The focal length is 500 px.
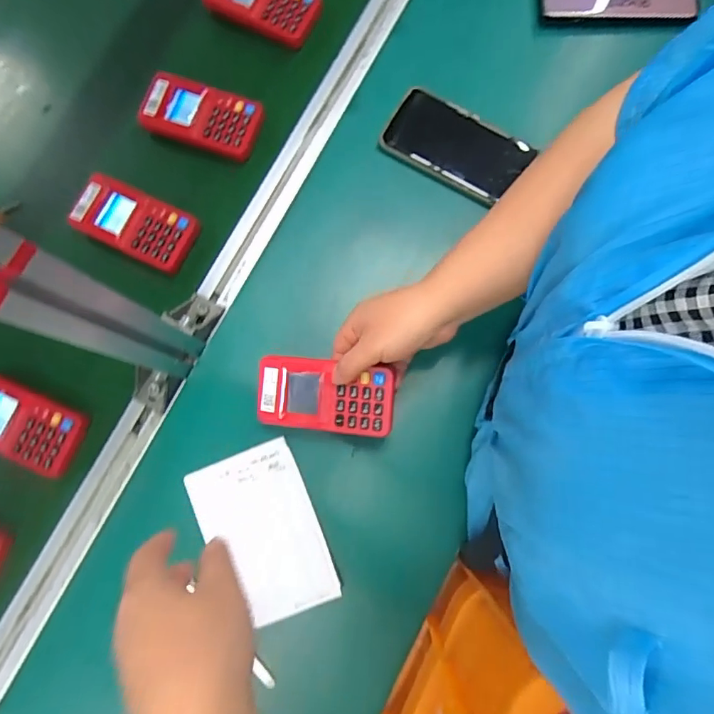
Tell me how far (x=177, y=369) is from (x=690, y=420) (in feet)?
1.301

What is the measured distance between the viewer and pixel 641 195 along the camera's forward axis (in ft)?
0.694

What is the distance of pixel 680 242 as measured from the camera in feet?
0.614

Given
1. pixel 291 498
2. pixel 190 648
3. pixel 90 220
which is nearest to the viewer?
pixel 190 648

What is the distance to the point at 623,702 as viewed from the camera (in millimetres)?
170

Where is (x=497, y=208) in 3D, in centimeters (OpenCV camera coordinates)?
(10.1, -10.6, 36.1)

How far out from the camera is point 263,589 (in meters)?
0.434

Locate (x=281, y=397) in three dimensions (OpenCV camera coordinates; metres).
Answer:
(-0.067, 0.036, 0.450)

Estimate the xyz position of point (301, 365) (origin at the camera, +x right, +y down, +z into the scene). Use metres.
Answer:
(-0.048, 0.007, 0.442)

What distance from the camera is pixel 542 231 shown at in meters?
0.351

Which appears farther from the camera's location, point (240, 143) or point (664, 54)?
point (240, 143)

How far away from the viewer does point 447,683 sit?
35.9 cm

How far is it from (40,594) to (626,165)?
1.843ft

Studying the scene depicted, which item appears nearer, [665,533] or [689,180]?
[665,533]

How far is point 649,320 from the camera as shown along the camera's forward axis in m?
0.197

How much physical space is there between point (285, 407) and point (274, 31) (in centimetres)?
41.0

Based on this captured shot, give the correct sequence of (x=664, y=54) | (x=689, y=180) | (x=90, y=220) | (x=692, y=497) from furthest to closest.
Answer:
(x=90, y=220) > (x=664, y=54) > (x=689, y=180) > (x=692, y=497)

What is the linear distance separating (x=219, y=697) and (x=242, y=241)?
416 millimetres

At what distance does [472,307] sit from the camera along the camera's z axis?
38.0cm

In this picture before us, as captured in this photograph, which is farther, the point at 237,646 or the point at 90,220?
the point at 90,220

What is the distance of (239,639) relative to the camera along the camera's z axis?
23.7 cm

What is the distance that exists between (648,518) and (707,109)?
0.165 m

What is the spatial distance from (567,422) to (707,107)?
0.467ft
